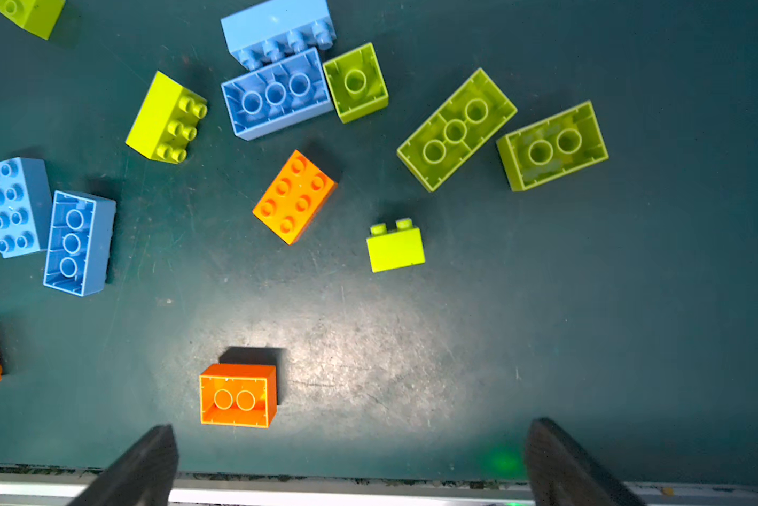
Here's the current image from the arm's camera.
### To place the orange lego located at (301, 188) at the small green brick located at (354, 78), would a person move it down or up in the picture?
Up.

### is the small green brick located at (354, 78) on the right of the claw?
Yes.

### Should the gripper move to the right or to the left in order to line up with the orange lego located at (301, 188)?
Left.

### do the fingertips overshoot the orange lego located at (301, 188) when the gripper goes 110 mm forward?
No.

